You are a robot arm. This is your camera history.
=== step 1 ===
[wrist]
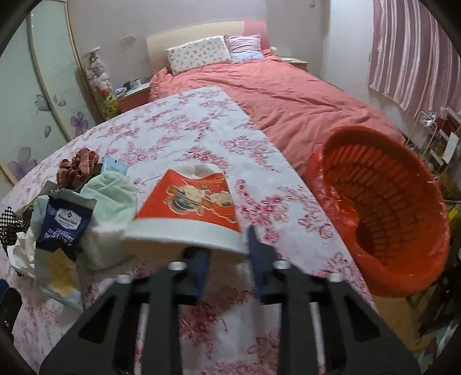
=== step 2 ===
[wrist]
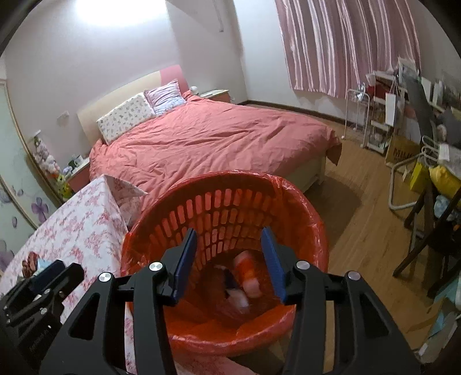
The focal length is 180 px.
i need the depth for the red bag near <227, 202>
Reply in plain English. Estimated at 33.0 centimeters.
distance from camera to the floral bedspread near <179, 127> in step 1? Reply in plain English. Depth: 25.8 centimeters.
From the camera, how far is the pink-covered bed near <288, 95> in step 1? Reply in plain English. Roughly 92.0 centimeters from the viewpoint.
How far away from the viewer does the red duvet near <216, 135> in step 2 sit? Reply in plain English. About 102.9 centimeters.
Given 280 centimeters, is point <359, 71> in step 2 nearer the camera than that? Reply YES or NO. YES
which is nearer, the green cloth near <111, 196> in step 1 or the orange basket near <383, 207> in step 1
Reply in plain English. the green cloth
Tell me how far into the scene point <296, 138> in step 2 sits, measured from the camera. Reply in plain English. Maybe 81.4 centimeters.
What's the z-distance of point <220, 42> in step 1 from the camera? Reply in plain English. Close to 147.8 centimeters.
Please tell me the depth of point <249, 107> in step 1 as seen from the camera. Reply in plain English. Roughly 82.5 centimeters from the viewpoint.
